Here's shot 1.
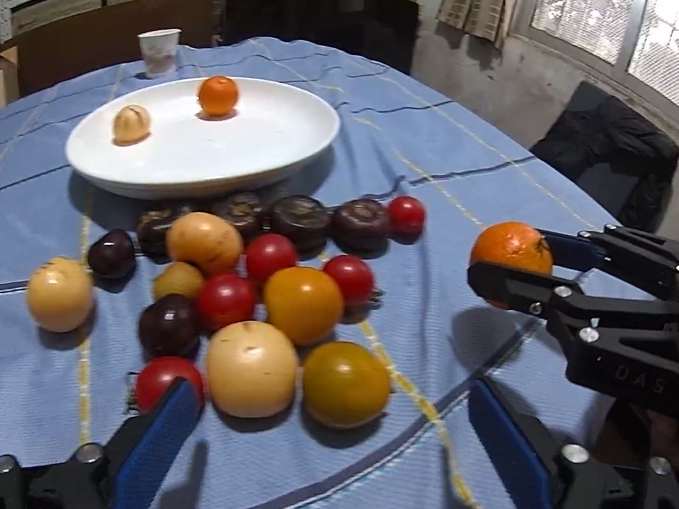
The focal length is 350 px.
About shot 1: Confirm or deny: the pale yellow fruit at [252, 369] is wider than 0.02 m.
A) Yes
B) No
A
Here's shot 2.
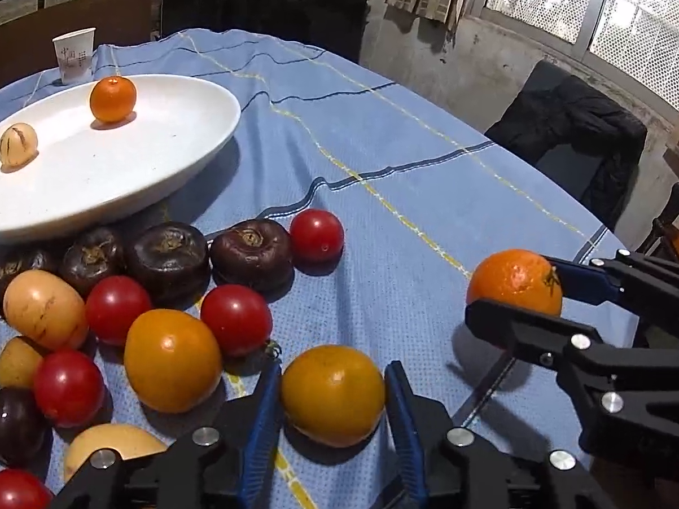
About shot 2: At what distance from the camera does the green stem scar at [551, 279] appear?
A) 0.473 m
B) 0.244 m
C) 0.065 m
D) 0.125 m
D
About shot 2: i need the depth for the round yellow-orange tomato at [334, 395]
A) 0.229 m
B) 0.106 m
B
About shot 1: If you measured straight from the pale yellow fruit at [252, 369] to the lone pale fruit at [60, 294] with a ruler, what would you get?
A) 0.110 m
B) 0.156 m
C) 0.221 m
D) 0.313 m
A
